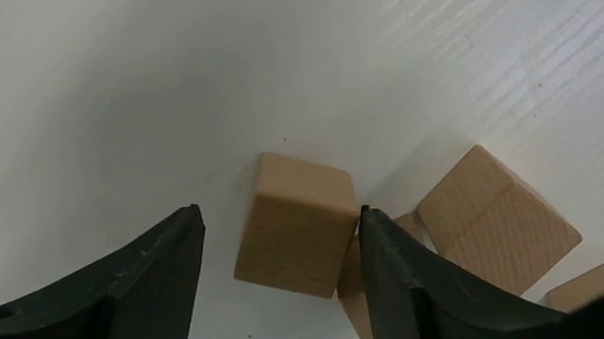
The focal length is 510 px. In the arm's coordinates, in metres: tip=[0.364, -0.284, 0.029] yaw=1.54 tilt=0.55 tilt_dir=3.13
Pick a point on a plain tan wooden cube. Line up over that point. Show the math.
Plain tan wooden cube: pixel (303, 218)
Spot straight below the gripper: (278, 220)
Error right in the image ≈ 0.008 m
Error up in the image ≈ 0.006 m
Image right, in the arm's axes = (cos(yaw), sin(yaw)) = (cos(1.54), sin(1.54)) = (0.031, 1.000)
Image up, in the arm's axes = (-sin(yaw), cos(yaw)) = (-1.000, 0.031)
Move = error right * image right + error up * image up = 0.008 * (0.031, 1.000) + 0.006 * (-1.000, 0.031) = (-0.006, 0.008) m
Goal = tip + move = (0.364, -0.284) + (-0.006, 0.008) = (0.358, -0.276) m
Distance to move = sqrt((-0.006)^2 + 0.008^2) = 0.010 m
Lined up to begin with (within 0.02 m)? 0.010 < 0.02, so yes
